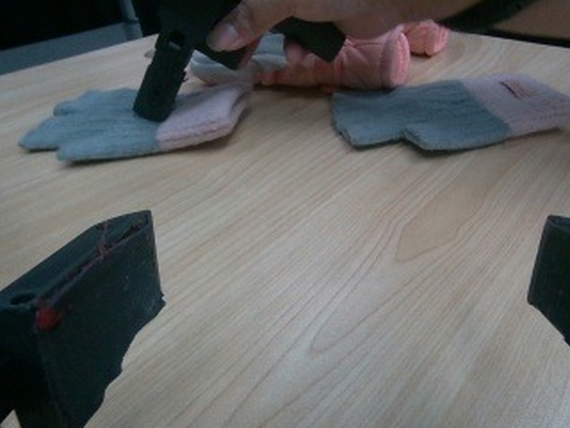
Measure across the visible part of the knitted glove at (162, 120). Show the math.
Actual size ≈ 15.7 cm
Edge pixels: (31, 130), (239, 115)
Size in the image = √((239 − 31)² + (130 − 115)²) = 209 px
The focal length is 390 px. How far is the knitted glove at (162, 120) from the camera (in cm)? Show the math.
Distance = focal length × actual size ÷ size in the image = 390 × 15.7 ÷ 209 = 29.3 cm
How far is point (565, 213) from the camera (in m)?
0.195
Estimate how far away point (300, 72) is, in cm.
31.8
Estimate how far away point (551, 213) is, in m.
0.196
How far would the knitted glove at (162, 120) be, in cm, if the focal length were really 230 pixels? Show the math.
Distance = focal length × actual size ÷ size in the image = 230 × 15.7 ÷ 209 = 17.3 cm
